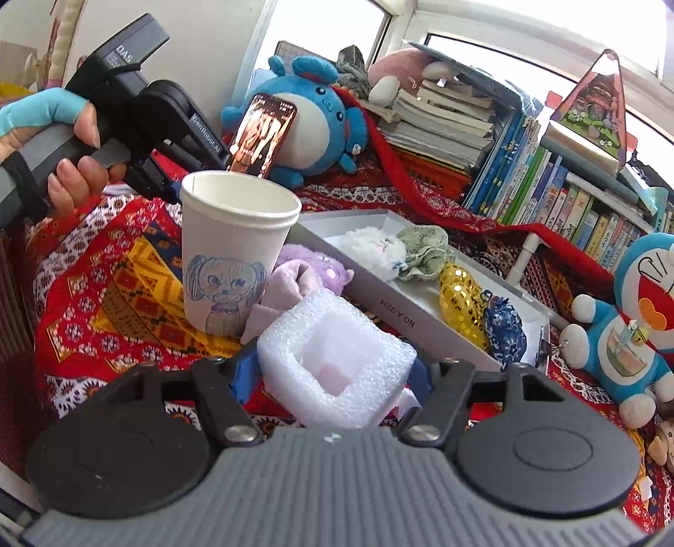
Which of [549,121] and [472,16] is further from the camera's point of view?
[472,16]

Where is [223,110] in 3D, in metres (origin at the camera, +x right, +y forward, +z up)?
(-0.193, 0.478, 0.280)

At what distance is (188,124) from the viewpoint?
0.561 feet

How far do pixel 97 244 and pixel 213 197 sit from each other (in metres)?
0.143

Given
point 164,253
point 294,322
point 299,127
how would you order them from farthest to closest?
point 299,127, point 164,253, point 294,322

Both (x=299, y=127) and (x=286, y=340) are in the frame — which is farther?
(x=299, y=127)

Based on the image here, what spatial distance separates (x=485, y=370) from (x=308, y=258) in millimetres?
177

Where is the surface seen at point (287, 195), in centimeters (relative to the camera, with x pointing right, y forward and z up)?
(-3.2, 21.0, 5.0)

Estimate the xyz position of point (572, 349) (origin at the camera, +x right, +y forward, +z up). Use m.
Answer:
(0.316, 0.317, -0.107)

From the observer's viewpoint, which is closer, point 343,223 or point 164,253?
point 164,253

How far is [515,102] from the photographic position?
40.5cm

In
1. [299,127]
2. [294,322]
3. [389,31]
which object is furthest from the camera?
[389,31]

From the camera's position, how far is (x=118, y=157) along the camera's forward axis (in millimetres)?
171

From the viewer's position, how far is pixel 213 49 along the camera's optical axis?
408 millimetres

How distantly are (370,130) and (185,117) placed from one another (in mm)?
421

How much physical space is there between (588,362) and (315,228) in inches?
16.33

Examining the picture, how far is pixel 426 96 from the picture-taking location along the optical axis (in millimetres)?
528

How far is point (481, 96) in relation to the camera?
0.467 m

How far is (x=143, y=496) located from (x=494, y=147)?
23.38 inches

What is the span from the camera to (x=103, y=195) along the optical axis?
0.296m

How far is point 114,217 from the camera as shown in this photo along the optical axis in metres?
0.278

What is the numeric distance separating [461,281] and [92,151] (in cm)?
35.3

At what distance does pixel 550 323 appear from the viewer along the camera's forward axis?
0.426 metres
